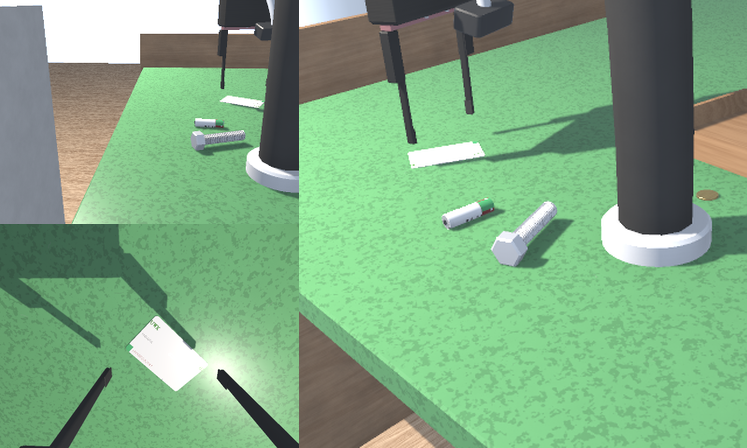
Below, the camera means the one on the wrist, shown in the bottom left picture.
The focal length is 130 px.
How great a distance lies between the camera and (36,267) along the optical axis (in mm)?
134

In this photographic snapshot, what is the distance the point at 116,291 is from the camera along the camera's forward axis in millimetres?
138

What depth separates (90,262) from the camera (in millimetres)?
131

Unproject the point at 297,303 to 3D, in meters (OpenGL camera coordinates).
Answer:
(0.153, 0.034, -0.135)

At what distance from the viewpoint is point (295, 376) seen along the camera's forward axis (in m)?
0.157

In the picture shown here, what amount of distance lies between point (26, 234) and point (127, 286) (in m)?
0.107

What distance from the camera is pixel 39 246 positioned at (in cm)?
12.9

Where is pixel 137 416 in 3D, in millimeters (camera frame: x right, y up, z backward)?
(-17, -111, -181)

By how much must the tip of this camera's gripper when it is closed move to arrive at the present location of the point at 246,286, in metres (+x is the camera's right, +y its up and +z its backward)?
(0.084, 0.086, -0.005)

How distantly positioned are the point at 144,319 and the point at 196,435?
0.181 m

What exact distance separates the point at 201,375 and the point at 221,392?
0.036 meters

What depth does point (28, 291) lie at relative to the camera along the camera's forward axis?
0.463 ft

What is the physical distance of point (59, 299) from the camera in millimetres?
142

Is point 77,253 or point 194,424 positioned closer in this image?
point 77,253

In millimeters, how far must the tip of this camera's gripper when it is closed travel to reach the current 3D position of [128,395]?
75

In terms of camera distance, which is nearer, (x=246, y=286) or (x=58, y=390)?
(x=246, y=286)

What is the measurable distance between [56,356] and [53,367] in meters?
0.017

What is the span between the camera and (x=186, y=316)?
14.2cm

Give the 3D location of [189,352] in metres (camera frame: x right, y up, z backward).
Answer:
(0.047, -0.019, -0.152)

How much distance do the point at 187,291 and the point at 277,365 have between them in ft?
0.454

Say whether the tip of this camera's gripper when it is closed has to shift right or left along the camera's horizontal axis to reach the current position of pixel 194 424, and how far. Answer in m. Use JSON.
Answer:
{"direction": "right", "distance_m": 0.048}

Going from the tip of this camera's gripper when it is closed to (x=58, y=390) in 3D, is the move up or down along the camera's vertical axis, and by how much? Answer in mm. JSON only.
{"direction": "down", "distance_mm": 36}

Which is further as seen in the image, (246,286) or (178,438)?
(178,438)

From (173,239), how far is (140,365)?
0.138 m

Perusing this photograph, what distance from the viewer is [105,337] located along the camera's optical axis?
152 mm
